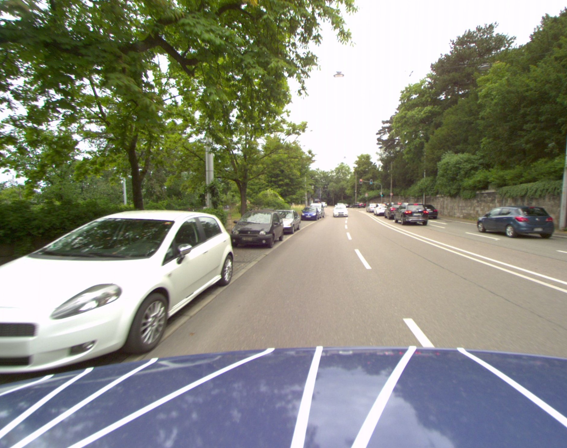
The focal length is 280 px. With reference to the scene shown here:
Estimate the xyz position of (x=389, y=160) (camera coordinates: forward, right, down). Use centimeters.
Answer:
(6090, 2504, -1482)

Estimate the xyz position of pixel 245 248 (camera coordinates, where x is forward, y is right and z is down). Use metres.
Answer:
(11.51, -1.44, 0.95)

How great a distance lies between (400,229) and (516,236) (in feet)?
22.1

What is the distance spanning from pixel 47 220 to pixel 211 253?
15.8 ft

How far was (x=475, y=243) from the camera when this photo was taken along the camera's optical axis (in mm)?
10439

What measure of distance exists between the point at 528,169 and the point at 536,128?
4.95 m

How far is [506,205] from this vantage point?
664 inches

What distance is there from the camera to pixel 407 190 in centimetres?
4794

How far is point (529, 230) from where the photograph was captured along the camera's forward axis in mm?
10056

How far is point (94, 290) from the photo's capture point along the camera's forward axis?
9.94 feet

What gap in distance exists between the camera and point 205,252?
190 inches

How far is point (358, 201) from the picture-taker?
75.6 metres

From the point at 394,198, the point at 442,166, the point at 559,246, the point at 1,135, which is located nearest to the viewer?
the point at 1,135

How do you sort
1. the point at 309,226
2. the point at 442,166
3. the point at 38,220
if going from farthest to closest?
the point at 442,166, the point at 309,226, the point at 38,220

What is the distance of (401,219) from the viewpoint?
65.4 feet

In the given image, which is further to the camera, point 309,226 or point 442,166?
point 442,166

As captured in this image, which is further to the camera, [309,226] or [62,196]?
[62,196]

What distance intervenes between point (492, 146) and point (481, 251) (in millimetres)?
16763

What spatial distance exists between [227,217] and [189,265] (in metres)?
10.9

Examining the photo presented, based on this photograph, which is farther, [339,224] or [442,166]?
[442,166]

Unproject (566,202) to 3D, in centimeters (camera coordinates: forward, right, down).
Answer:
(1175, 1396, -103)

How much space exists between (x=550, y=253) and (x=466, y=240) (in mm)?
3393

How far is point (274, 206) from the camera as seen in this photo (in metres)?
24.6
